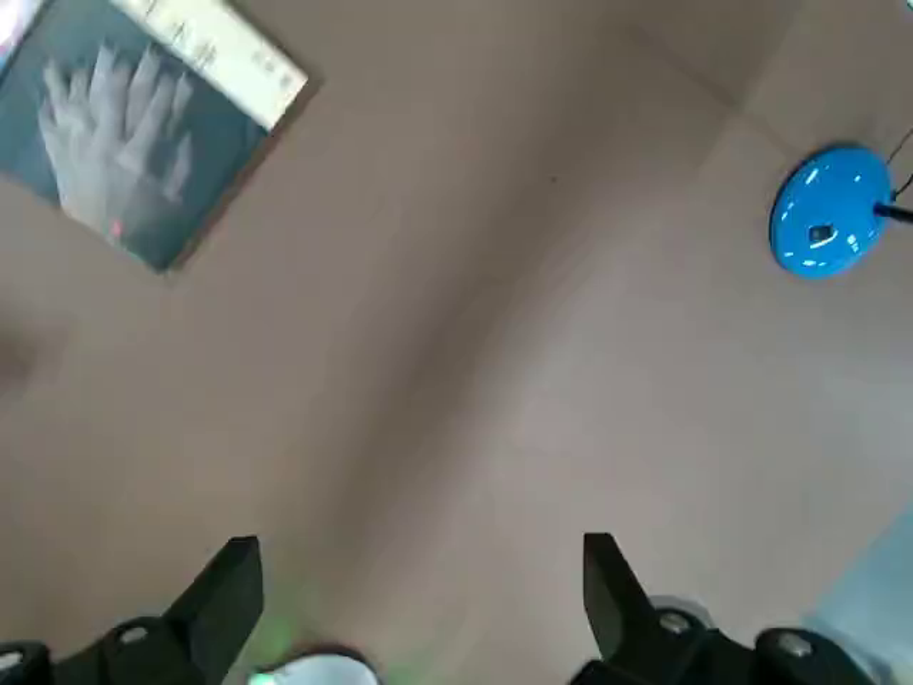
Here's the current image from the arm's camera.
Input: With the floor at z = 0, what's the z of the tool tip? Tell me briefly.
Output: The drop is 39.8 centimeters.
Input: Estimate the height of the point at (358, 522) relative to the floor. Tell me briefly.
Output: It's 0.0 centimeters up.
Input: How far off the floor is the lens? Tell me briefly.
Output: It's 52.0 centimeters up.
